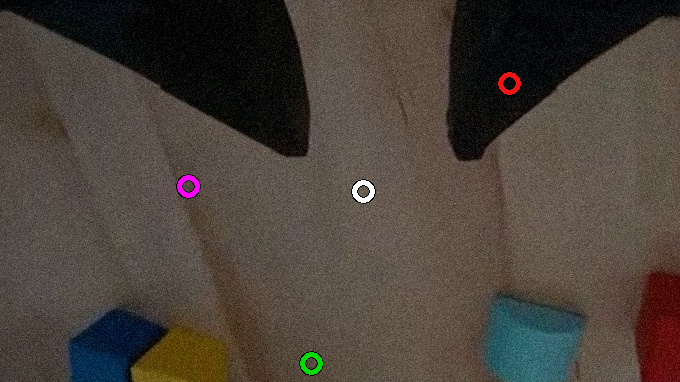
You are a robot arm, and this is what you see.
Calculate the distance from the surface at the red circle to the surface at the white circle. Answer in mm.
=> 157 mm.
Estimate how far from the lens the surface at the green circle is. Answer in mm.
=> 272 mm.
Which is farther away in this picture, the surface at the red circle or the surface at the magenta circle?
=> The surface at the magenta circle.
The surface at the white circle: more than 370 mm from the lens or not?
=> Nope.
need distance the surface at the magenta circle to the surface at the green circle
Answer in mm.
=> 100 mm.
